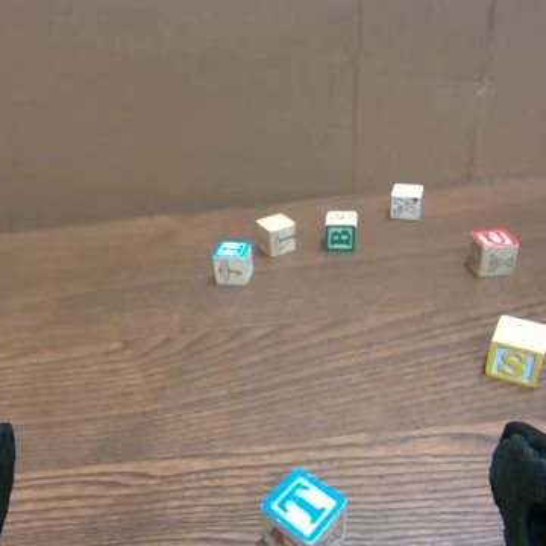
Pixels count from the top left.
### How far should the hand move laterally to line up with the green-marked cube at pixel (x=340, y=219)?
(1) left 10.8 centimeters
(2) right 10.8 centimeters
(2) right 10.8 centimeters

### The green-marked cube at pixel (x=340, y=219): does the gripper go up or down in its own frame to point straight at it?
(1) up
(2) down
(2) down

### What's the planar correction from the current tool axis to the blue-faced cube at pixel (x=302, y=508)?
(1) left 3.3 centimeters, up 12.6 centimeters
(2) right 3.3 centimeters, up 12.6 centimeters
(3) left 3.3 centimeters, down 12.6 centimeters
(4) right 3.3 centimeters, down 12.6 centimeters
(4) right 3.3 centimeters, down 12.6 centimeters

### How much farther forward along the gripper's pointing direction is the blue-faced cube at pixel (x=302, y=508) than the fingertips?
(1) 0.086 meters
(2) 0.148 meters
(1) 0.086 meters

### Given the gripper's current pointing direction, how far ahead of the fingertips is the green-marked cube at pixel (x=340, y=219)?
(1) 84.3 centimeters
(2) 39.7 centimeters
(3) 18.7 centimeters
(2) 39.7 centimeters

